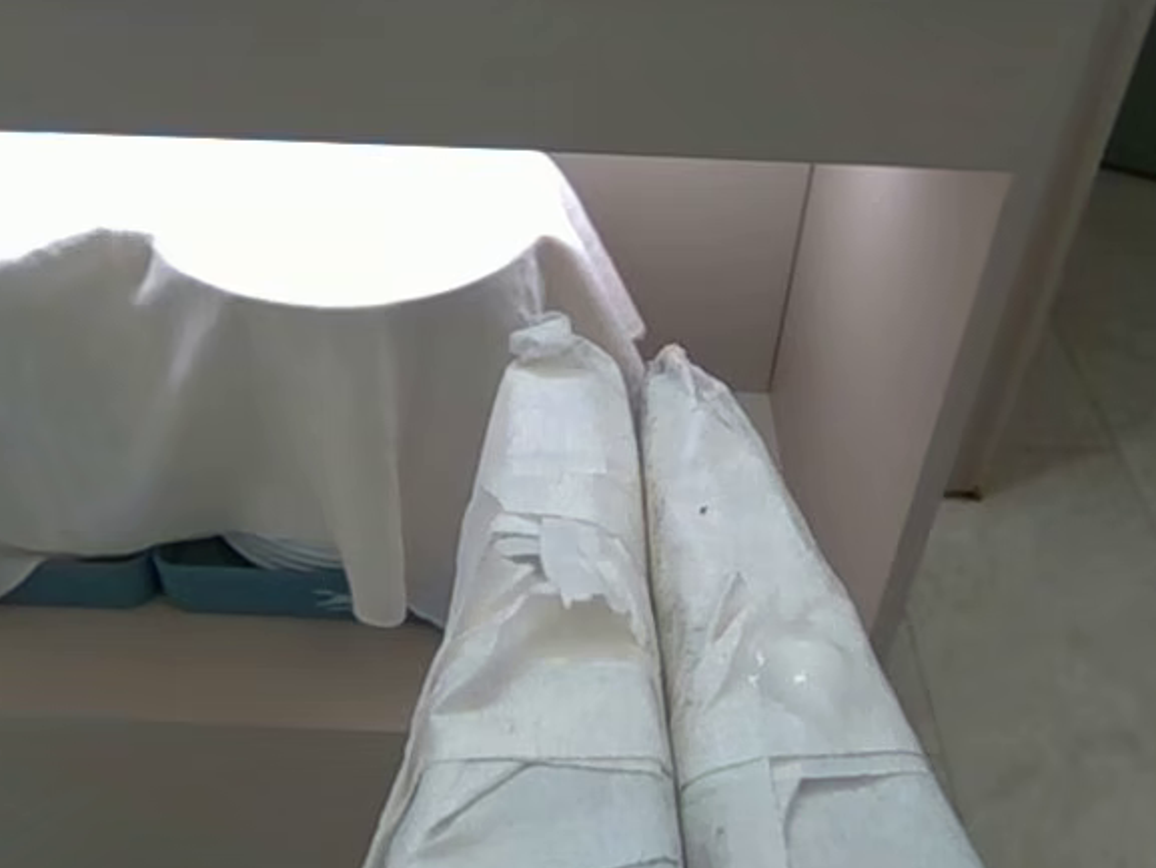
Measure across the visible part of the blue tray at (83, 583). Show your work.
Actual span ≈ 9.5 cm
Opposite edges: (14, 588), (158, 578)
Span in the image = sqrt((158 - 14)^2 + (588 - 578)^2) = 144 px
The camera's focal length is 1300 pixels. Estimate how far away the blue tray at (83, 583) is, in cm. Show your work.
Depth = focal length * actual span / span in the image = 1300 * 9.5 / 144 = 85.8 cm
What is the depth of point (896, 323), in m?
0.709
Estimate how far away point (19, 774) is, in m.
0.858
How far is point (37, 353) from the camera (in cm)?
75.7
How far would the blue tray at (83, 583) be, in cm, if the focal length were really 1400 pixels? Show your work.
Depth = focal length * actual span / span in the image = 1400 * 9.5 / 144 = 92.4 cm
